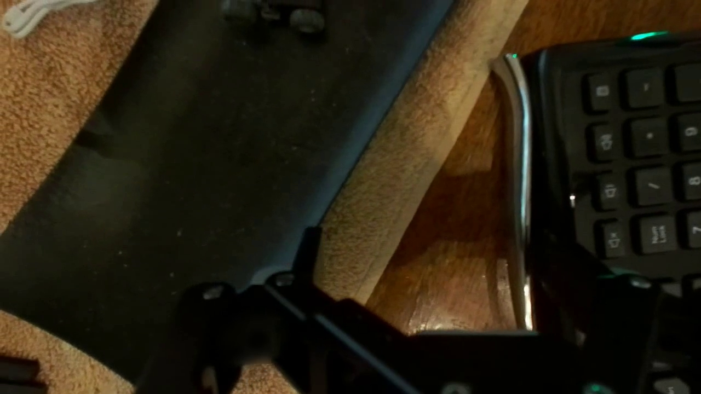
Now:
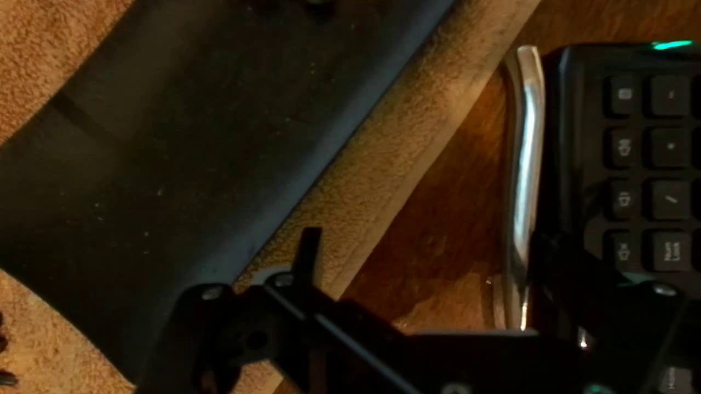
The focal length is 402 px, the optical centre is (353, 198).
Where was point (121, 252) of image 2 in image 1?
[151, 294]
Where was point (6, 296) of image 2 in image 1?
[40, 344]
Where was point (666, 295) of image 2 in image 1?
on the gripper
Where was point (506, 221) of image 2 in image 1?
[513, 222]
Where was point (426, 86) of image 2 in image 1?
[425, 100]
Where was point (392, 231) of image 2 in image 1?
[405, 242]
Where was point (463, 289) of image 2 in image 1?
[477, 289]
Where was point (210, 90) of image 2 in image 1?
[215, 127]
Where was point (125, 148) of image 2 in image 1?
[140, 193]
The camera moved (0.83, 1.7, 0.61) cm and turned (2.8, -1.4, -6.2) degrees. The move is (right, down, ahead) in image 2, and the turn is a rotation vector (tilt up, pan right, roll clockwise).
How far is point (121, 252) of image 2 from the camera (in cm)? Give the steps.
In image 1: (151, 294)
Lens distortion: small
With the camera's turn undone = (151, 294) rotated by (-2.8, 1.4, 6.2) degrees = (151, 292)
Parallax in y = 292 − 252 = 40 px
Pixels from centre = 292 − 198 = 94 px
Depth = (focal length × move down − pixels from centre × move ahead) ÷ parallax = (402 × 1.7 − 94 × 0.61) ÷ 40 = (683.4 − 57.34) ÷ 40 = 626.06 ÷ 40 = 15.7 cm
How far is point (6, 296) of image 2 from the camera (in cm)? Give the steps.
In image 1: (40, 344)
Lens distortion: small
With the camera's turn undone = (40, 344) rotated by (-2.8, 1.4, 6.2) degrees = (36, 329)
Parallax in y = 329 − 296 = 33 px
Pixels from centre = 329 − 198 = 131 px
Depth = (focal length × move down − pixels from centre × move ahead) ÷ parallax = (402 × 1.7 − 131 × 0.61) ÷ 33 = (683.4 − 79.91) ÷ 33 = 603.49 ÷ 33 = 18.3 cm
